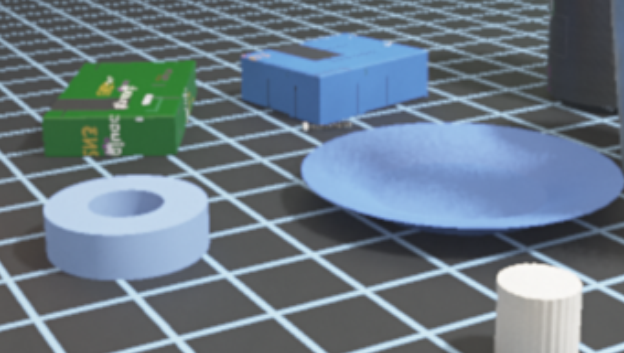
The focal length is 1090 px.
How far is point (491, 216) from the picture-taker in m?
0.476

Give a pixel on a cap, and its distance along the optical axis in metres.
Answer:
(537, 319), 0.352 metres

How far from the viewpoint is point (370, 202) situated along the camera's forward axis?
475 millimetres

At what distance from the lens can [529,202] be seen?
492 mm

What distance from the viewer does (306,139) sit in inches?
23.31

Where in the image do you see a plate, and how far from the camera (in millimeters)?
(462, 176), 524 millimeters

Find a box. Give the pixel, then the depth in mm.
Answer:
[121, 110], 569 mm

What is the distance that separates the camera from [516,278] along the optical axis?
1.190ft
